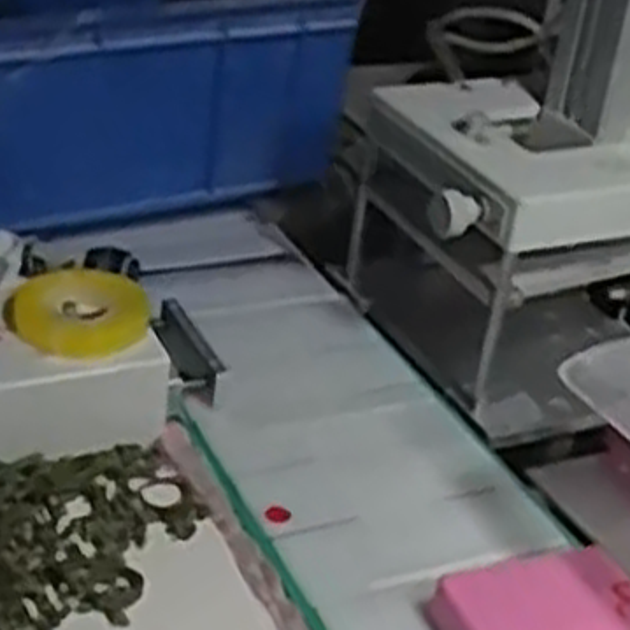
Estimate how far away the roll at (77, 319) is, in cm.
54.2
